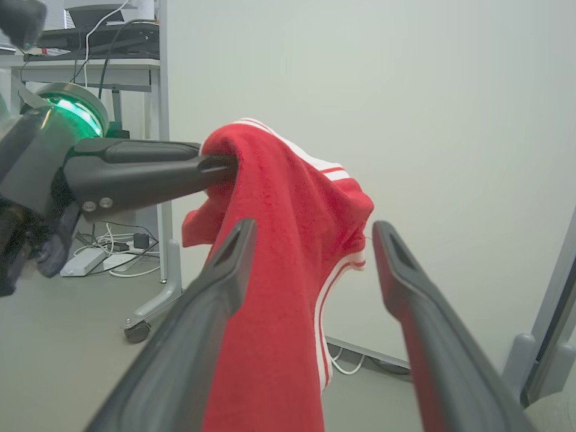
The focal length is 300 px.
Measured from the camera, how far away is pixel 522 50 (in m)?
0.463

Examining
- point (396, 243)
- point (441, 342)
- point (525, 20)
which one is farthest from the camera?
point (525, 20)

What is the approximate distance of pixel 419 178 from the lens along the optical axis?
594mm

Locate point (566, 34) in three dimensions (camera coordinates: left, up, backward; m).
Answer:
(-0.469, 0.310, -0.429)

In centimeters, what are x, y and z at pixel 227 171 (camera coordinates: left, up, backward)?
(2.7, 2.0, -13.7)

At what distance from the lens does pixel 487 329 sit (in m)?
0.606

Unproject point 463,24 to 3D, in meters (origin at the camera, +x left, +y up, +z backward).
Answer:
(-0.317, 0.350, -0.493)

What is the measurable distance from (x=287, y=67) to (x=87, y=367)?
0.881m

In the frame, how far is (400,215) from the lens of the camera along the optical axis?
62.8 cm

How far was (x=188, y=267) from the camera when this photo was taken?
95.1 cm

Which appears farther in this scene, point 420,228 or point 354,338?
point 354,338

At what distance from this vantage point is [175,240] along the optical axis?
93.3cm

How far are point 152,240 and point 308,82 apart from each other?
1.133m

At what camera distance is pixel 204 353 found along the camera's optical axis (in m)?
0.069

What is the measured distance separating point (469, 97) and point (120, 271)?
1.308m

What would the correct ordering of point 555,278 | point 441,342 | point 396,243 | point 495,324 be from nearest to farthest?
point 441,342 → point 396,243 → point 555,278 → point 495,324

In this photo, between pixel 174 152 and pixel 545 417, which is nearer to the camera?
pixel 174 152

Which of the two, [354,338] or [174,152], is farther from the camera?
[354,338]

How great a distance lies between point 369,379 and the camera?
2.469ft

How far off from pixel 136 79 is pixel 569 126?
1213 mm

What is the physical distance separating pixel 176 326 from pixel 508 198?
0.650m

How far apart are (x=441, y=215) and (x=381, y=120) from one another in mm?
238

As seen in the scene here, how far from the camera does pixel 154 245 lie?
140.1 centimetres
